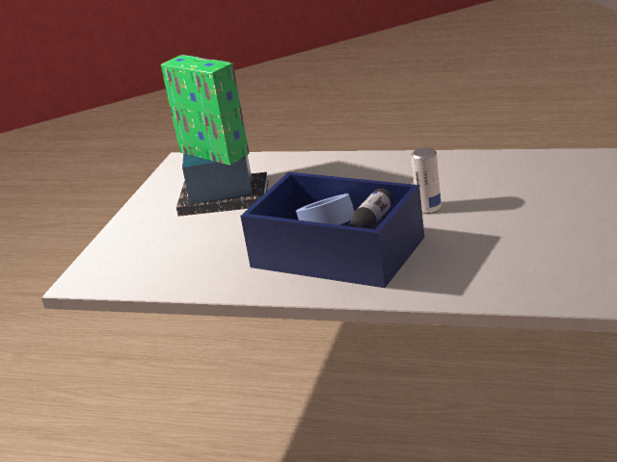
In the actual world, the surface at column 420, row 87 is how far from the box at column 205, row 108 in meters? About 2.79m.
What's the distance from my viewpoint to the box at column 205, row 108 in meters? It's 2.24m away.
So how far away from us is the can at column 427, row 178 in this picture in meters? 2.16m or so.
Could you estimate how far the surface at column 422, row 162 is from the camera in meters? The camera is 2.14m from the surface at column 422, row 162.
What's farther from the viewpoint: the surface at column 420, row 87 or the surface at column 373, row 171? It's the surface at column 420, row 87.
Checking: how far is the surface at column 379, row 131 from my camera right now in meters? That's 4.50m.
